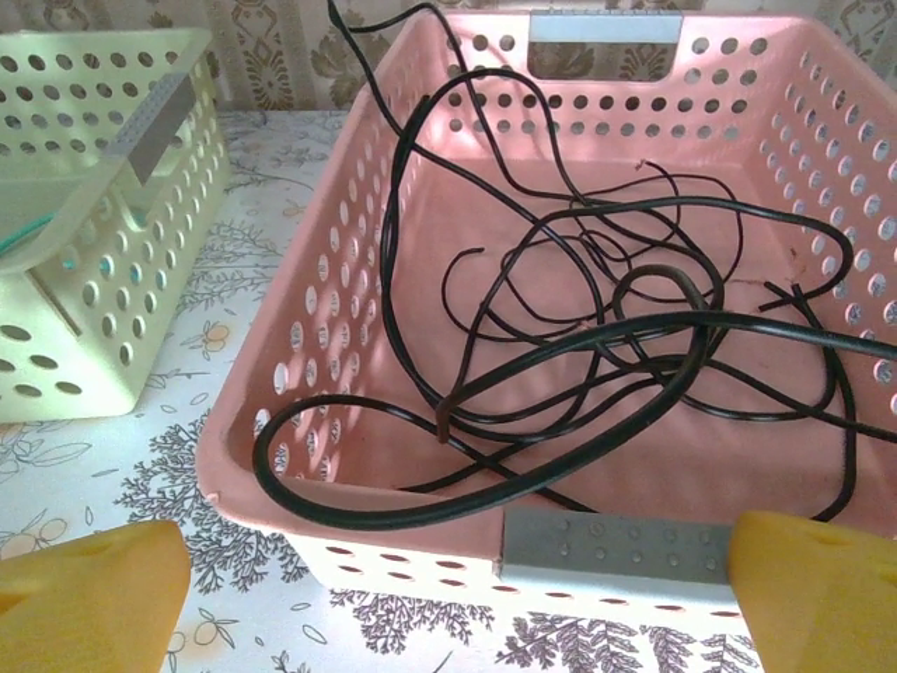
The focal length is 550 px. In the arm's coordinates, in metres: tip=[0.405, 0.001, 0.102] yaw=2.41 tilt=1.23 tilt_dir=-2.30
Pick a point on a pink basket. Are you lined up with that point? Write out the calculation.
Pink basket: pixel (351, 253)
Going straight down, the gripper lands at: (460, 568)
Error right in the image ≈ -0.038 m
Error up in the image ≈ 0.127 m
Image right, in the arm's axes = (cos(yaw), sin(yaw)) = (cos(2.41), sin(2.41)) = (-0.744, 0.668)
Image up, in the arm's axes = (-sin(yaw), cos(yaw)) = (-0.668, -0.744)
Move = error right × image right + error up × image up = -0.038 × (-0.744, 0.668) + 0.127 × (-0.668, -0.744) = (-0.057, -0.120) m
New position = tip + move = (0.405, 0.001) + (-0.057, -0.120) = (0.348, -0.119) m
Length of the move = √((-0.057)² + (-0.120)²) = 0.133 m
Lined up (within 0.02 m)? 0.133 ≥ 0.02, so no
